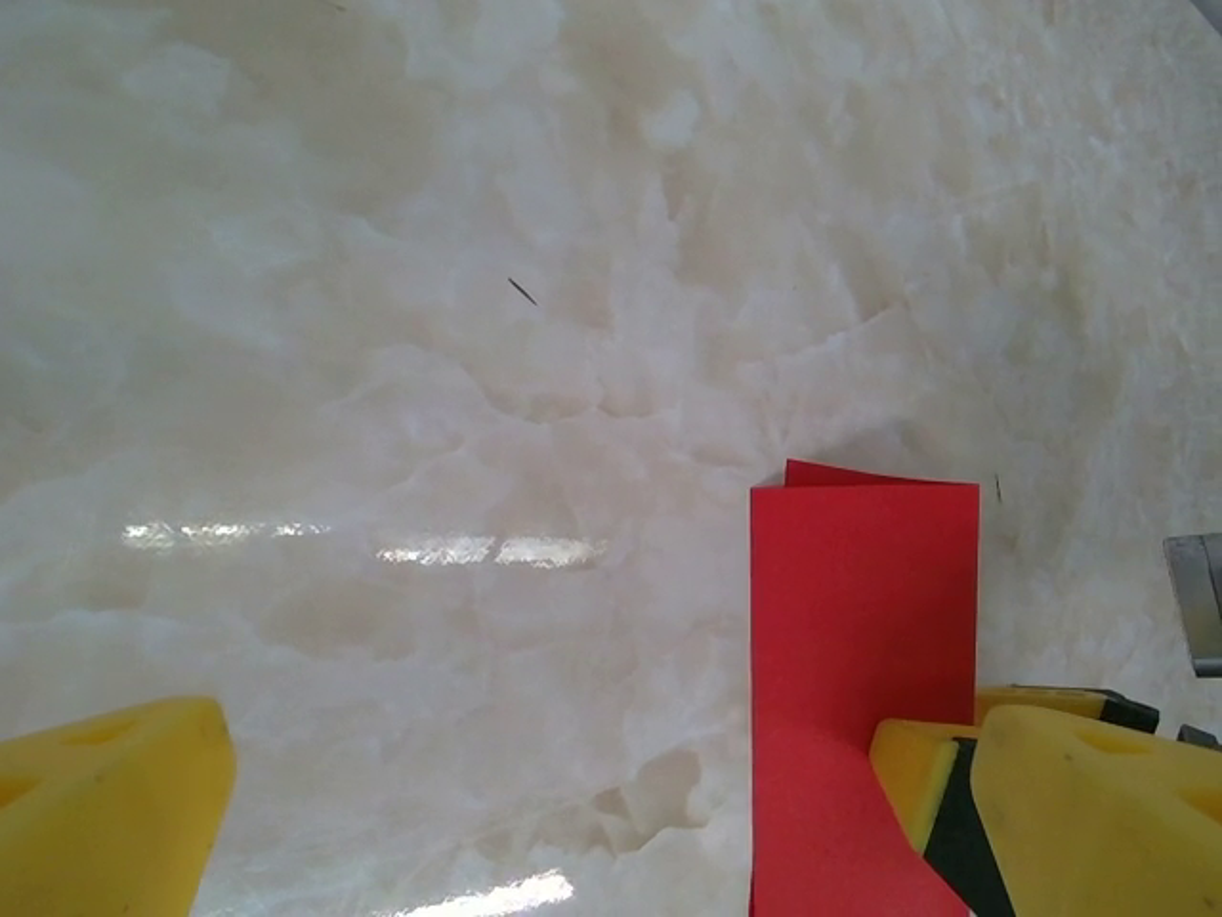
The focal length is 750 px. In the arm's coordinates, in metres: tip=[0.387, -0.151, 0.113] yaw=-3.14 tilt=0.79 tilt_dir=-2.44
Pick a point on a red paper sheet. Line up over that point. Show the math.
Red paper sheet: at (863, 558)
Going straight down, the gripper lands at: (340, 618)
Error right in the picture: about 0.155 m
Error up in the picture: about 0.008 m
Picture right, in the arm's axes = (cos(yaw), sin(yaw)) = (cos(-3.14), sin(-3.14)) = (-1.000, -0.002)
Picture up, in the arm's axes = (-sin(yaw), cos(yaw)) = (0.002, -1.000)
Move = error right * picture right + error up * picture up = 0.155 * (-1.000, -0.002) + 0.008 * (0.002, -1.000) = (-0.155, -0.008) m
Goal = tip + move = (0.387, -0.151) + (-0.155, -0.008) = (0.232, -0.159) m
Distance to move = sqrt((-0.155)^2 + (-0.008)^2) = 0.155 m
Lined up already (within 0.02 m)? 0.155 >= 0.02, so no
